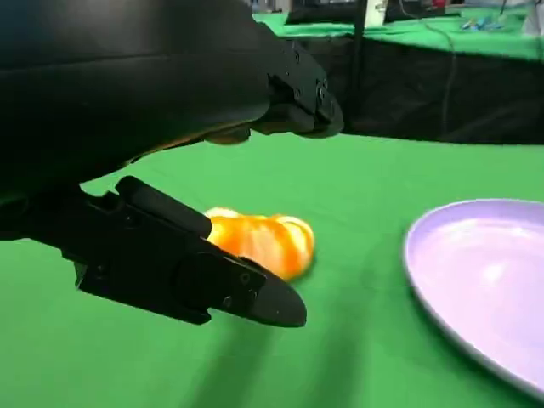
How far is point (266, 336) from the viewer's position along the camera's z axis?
8.68 inches

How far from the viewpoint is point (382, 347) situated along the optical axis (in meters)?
0.209

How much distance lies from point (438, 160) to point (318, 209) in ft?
0.634

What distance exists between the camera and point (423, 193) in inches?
14.24

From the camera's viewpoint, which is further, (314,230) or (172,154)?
(172,154)

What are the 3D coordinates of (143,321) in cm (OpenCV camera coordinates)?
(-9.4, 8.3, 23.5)

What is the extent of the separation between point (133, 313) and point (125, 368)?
4.4 centimetres

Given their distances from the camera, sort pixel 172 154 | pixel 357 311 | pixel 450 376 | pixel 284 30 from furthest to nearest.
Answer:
pixel 284 30 > pixel 172 154 > pixel 357 311 > pixel 450 376

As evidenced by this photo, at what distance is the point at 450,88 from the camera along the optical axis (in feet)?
2.662

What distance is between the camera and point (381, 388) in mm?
187

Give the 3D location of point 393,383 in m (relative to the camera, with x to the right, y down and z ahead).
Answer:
(0.066, 0.102, 0.189)

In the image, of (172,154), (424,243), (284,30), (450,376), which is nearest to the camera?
(450,376)

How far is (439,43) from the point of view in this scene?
0.782m

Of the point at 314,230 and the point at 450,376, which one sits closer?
the point at 450,376

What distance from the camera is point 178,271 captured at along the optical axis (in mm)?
91

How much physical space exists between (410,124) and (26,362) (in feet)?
2.925

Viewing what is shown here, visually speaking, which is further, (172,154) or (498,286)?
(172,154)

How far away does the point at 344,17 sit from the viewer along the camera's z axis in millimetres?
961

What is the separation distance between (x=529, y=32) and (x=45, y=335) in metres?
1.037

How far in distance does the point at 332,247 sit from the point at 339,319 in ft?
0.250

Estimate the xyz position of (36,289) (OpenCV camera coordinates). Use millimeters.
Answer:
(-194, 68, 268)

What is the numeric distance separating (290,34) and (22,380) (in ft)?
2.960

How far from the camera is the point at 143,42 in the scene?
6.1 centimetres
